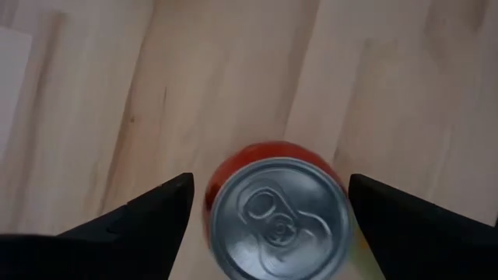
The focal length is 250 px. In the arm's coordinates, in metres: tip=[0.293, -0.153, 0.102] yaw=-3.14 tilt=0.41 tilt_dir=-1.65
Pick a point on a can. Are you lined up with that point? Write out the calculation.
Can: pixel (278, 224)
Going straight down, the gripper lands at: (273, 186)
Gap right in the picture: about 0.001 m
Gap up in the picture: about -0.013 m
Picture right, in the arm's axes = (cos(yaw), sin(yaw)) = (cos(-3.14), sin(-3.14)) = (-1.000, -0.002)
Picture up, in the arm's axes = (-sin(yaw), cos(yaw)) = (0.002, -1.000)
Move = gap right * picture right + gap up * picture up = 0.001 * (-1.000, -0.002) + (-0.013) * (0.002, -1.000) = (-0.001, 0.013) m
Target = tip + move = (0.293, -0.153) + (-0.001, 0.013) = (0.292, -0.140) m
Distance to move = sqrt((-0.001)^2 + 0.013^2) = 0.013 m
Lined up (within 0.02 m)? 0.013 < 0.02, so yes
